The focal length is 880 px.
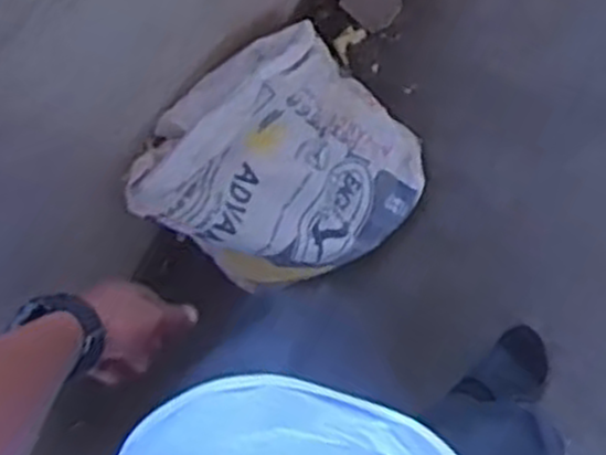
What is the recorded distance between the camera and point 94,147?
1.154 meters

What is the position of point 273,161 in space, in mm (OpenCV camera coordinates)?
(-43, -102, 1356)

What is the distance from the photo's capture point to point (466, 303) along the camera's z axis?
4.989ft

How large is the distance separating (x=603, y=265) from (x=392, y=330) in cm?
37.5

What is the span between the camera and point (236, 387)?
0.729 m

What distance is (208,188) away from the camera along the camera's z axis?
1.278 m

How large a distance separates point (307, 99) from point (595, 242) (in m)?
0.547

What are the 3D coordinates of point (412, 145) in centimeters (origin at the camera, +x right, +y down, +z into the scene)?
(18.5, -13.9, 146.8)

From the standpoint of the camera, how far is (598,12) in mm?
1470

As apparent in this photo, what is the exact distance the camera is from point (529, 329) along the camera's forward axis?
1.449 m

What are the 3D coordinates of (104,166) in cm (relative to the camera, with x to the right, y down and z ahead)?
(-25.9, -8.5, 120.8)

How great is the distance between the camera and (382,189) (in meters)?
1.439

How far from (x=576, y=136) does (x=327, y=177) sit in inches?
17.63

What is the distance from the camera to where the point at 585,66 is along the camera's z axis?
147.6cm

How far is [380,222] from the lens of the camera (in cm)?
145.8
